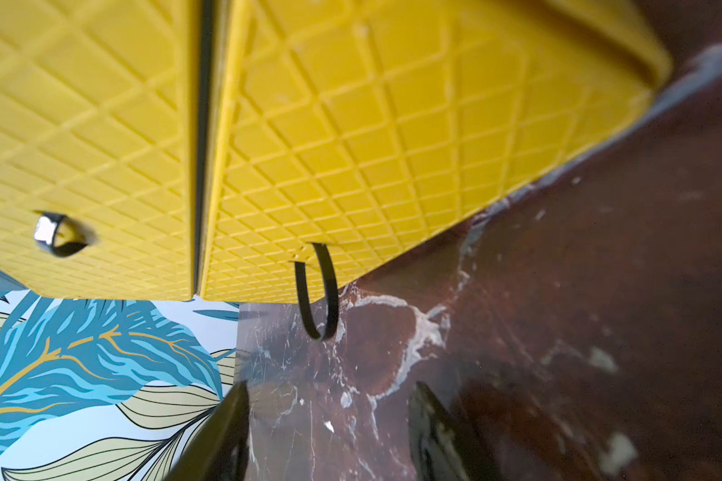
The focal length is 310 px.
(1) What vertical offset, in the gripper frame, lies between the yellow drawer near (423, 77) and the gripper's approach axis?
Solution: 85 mm up
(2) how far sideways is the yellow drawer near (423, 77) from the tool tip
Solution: 14 mm to the right
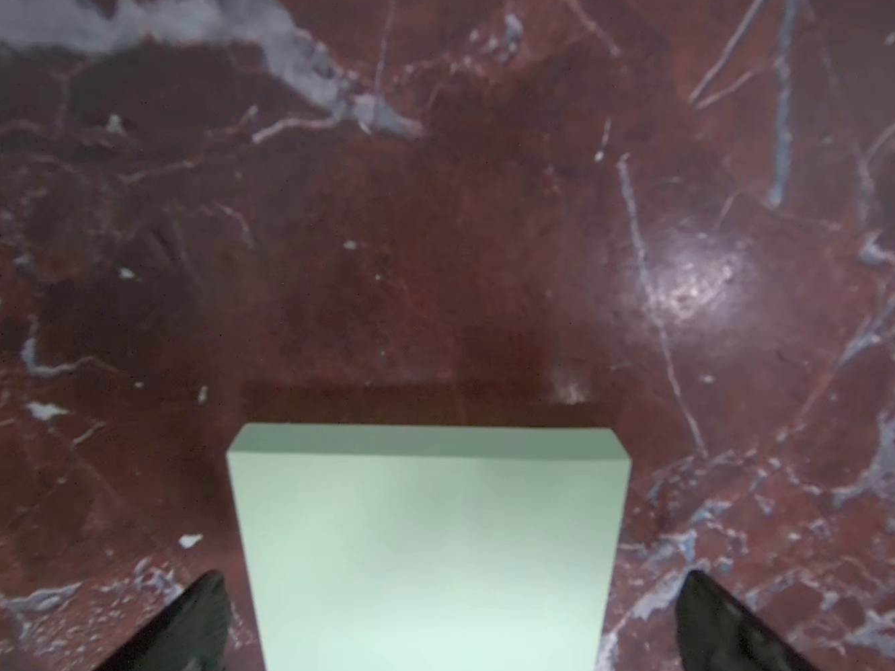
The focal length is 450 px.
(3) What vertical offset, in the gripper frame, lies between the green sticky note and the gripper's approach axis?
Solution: 9 mm up
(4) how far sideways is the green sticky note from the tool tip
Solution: 4 mm to the left
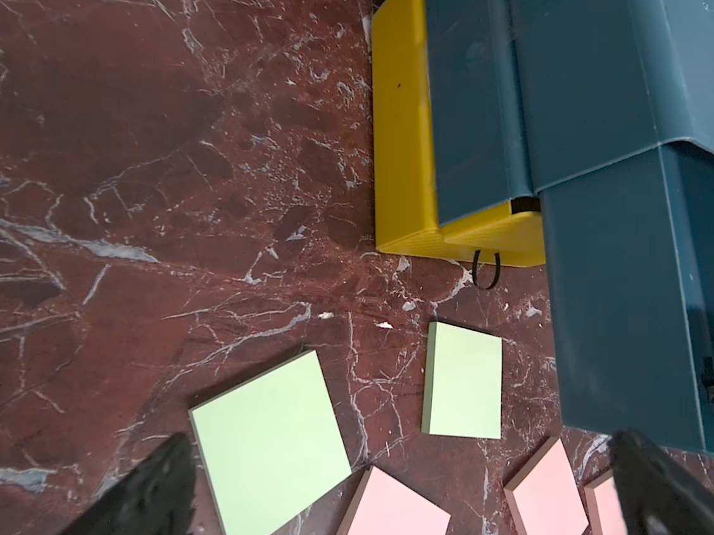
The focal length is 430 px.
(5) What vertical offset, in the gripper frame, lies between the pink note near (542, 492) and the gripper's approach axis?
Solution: 285 mm down
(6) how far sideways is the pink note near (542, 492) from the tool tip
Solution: 121 mm to the right
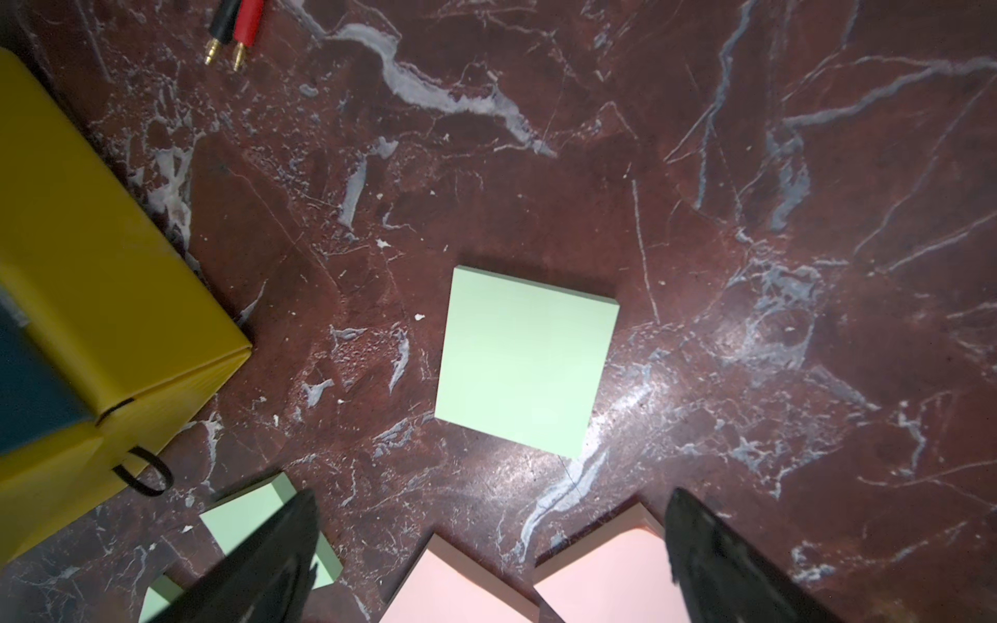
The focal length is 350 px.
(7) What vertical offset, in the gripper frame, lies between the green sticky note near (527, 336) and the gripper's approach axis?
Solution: 1 mm up
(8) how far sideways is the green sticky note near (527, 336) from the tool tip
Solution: 17 mm to the right
